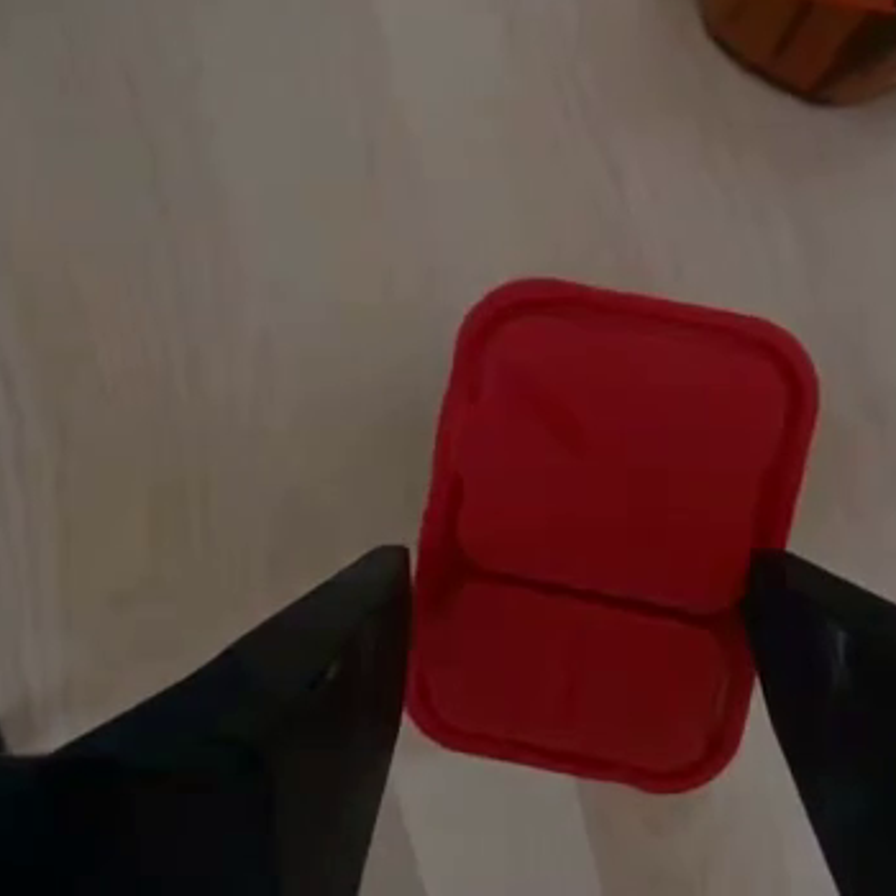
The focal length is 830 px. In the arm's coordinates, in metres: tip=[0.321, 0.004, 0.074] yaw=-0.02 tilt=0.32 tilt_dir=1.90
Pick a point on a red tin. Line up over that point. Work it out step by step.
Red tin: pixel (613, 528)
Going straight down, the gripper lands at: (586, 588)
Offset right in the image ≈ 0.003 m
Offset up in the image ≈ 0.008 m
Image right, in the arm's axes = (cos(yaw), sin(yaw)) = (cos(-0.02), sin(-0.02)) = (1.000, -0.020)
Image up, in the arm's axes = (-sin(yaw), cos(yaw)) = (0.020, 1.000)
Move = offset right × image right + offset up × image up = 0.003 × (1.000, -0.020) + 0.008 × (0.020, 1.000) = (0.003, 0.008) m
New position = tip + move = (0.321, 0.004) + (0.003, 0.008) = (0.324, 0.012) m
Distance to move = √(0.003² + 0.008²) = 0.009 m
Lined up before moving (within 0.02 m)? 0.009 < 0.02, so yes
